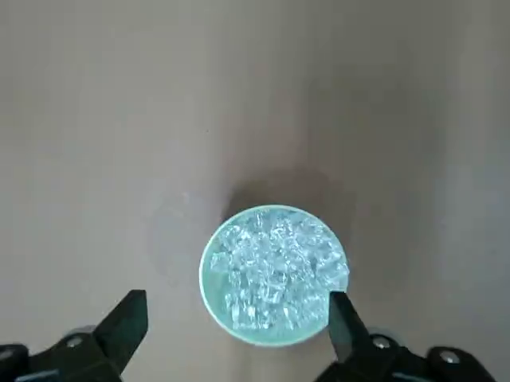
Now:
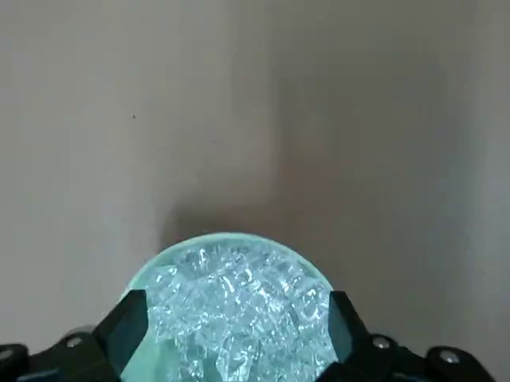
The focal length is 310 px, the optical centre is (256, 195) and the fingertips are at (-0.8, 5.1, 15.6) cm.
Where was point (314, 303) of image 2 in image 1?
[329, 251]
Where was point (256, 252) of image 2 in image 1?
[295, 218]
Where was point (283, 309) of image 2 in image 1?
[308, 256]
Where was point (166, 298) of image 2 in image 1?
[234, 246]
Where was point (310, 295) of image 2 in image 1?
[327, 246]
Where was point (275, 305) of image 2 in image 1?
[303, 254]
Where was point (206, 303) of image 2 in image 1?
[258, 253]
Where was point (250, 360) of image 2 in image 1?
[283, 292]
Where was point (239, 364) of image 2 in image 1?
[276, 294]
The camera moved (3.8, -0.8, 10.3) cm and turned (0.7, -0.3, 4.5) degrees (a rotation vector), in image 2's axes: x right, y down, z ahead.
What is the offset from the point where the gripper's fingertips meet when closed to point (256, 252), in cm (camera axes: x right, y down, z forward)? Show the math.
Match in image 1: (295, 218)
Lens distortion: small
With the camera's turn undone = (295, 218) rotated by (-0.7, 0.3, -4.5) degrees = (299, 219)
Disparity in x = 299 - 256 = 43 px
Pixels from centre = 299 - 256 = 43 px
Depth = (focal length × move right - pixels from centre × move ahead) / disparity = (310 × 3.8 - 43 × 10.3) / 43 = (1178 - 442.9) / 43 = 735.1 / 43 = 17.1 cm
Right of the camera = (x - centre x) × depth / focal length = (256 - 256) × 17.1 / 310 = 0.0 cm
Down from the camera = (y - centre y) × depth / focal length = (252 - 195) × 17.1 / 310 = 3.1 cm
From the fingertips = (right, down, depth) - fingertips = (0.0, 3.1, 17.1) - (-0.8, 5.1, 15.6) = (0.8, -2.0, 1.5) cm
If I closed now, would that point be between the fingertips? no
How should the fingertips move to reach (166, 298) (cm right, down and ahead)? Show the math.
Match in image 1: (234, 246)
Lens distortion: small
With the camera's turn undone = (234, 246) rotated by (-0.7, 0.3, -4.5) degrees = (240, 251)
Disparity in x = 240 - 166 = 74 px
Pixels from centre = 240 - 256 = -16 px
Depth = (focal length × move right - pixels from centre × move ahead) / disparity = (310 × 3.8 - (-16) × 10.3) / 74 = (1178 - (-164.8)) / 74 = 1342.8 / 74 = 18.1 cm
Right of the camera = (x - centre x) × depth / focal length = (166 - 256) × 18.1 / 310 = -5.3 cm
Down from the camera = (y - centre y) × depth / focal length = (298 - 195) × 18.1 / 310 = 6.0 cm
From the fingertips = (right, down, depth) - fingertips = (-5.3, 6.0, 18.1) - (-0.8, 5.1, 15.6) = (-4.5, 0.9, 2.5) cm
If I closed now, would that point be between the fingertips? no
